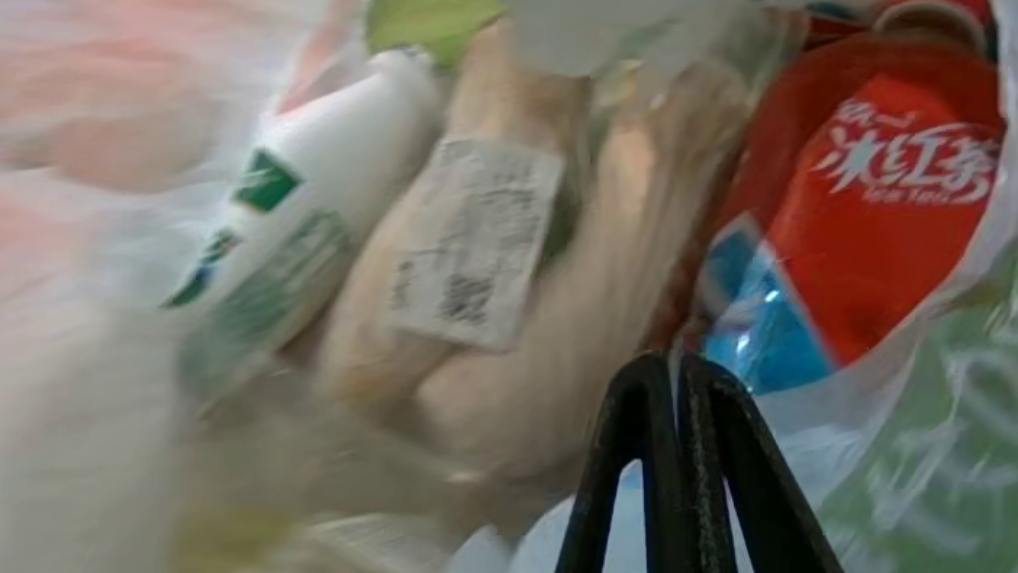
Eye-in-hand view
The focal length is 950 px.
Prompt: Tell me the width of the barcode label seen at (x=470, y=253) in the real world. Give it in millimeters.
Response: I'd say 36 mm.

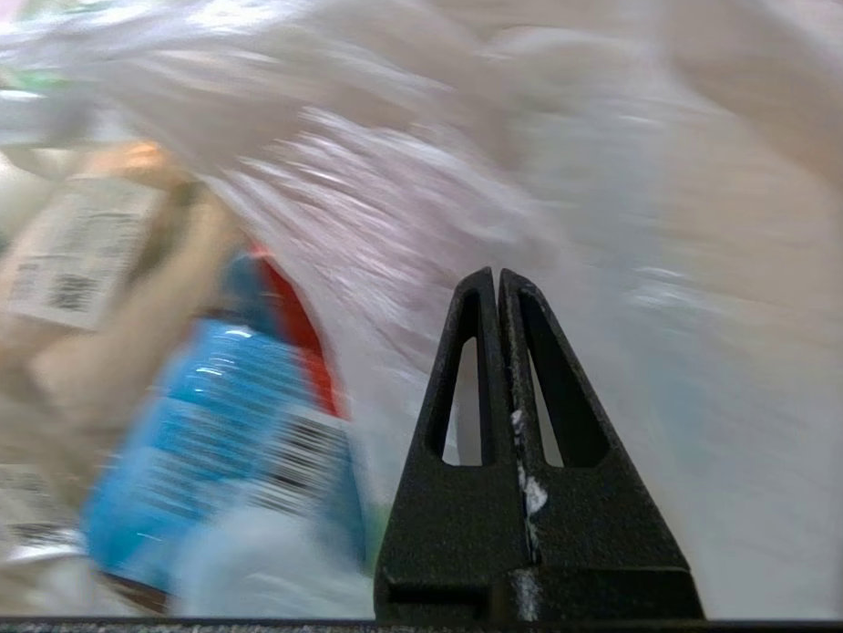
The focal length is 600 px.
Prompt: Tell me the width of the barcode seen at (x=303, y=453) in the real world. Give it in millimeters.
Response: I'd say 18 mm.

